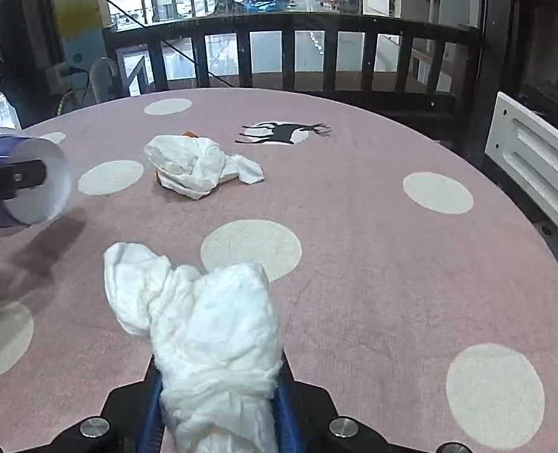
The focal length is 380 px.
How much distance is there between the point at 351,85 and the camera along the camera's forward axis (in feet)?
4.117

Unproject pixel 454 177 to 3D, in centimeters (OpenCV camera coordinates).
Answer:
(18.0, -5.2, 35.5)

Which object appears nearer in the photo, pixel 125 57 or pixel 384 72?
pixel 125 57

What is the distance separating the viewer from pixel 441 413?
0.551ft

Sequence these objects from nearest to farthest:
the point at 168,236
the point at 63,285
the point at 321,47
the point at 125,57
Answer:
the point at 63,285 < the point at 168,236 < the point at 125,57 < the point at 321,47

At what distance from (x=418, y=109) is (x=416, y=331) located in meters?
1.278

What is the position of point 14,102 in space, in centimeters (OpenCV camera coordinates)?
(-69.2, -36.0, 80.0)

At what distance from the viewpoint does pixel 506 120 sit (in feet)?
2.117

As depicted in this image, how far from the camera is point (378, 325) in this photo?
0.703 ft

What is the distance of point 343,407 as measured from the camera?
0.568ft

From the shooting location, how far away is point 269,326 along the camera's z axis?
10.1 cm

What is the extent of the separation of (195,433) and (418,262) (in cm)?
21.1

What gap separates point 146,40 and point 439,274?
1.107 metres

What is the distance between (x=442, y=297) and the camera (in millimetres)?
232

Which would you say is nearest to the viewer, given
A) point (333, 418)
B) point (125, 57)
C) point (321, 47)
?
point (333, 418)

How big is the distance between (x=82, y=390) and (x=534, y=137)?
0.759 metres

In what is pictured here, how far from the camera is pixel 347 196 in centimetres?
32.2

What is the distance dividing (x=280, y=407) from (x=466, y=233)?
0.836ft

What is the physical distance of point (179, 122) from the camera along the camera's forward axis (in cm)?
46.2

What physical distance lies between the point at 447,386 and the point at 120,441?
17.6 cm

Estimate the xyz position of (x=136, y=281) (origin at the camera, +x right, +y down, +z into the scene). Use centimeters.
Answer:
(-4.4, 1.7, 11.2)

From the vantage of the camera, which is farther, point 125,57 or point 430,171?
point 125,57

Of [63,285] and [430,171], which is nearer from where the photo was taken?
[63,285]
